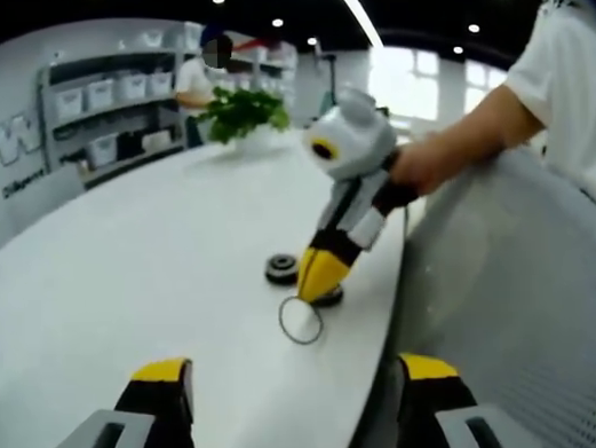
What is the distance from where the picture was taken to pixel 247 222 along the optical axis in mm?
417

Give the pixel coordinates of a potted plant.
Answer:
[244, 114]

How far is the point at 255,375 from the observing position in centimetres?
17.2

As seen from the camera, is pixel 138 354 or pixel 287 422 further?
pixel 138 354

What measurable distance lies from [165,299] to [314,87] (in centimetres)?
527.4

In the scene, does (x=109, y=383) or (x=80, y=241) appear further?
(x=80, y=241)

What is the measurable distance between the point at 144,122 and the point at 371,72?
13.846 ft

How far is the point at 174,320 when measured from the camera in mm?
222

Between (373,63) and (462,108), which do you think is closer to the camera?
(462,108)

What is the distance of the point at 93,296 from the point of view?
0.241 meters

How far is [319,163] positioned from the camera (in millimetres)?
239

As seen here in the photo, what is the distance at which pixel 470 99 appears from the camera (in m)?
3.372

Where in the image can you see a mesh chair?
(532, 311)

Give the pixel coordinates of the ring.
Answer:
(300,320)

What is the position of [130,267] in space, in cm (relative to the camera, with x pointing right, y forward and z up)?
(-25.4, 30.2, -6.1)

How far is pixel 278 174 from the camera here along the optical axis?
2.252ft

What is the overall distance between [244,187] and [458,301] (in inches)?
20.53

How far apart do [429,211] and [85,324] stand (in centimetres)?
51.6

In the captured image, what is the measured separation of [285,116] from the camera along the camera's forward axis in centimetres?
89.4

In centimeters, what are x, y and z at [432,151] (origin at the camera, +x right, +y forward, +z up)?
(14.3, 22.2, 7.9)
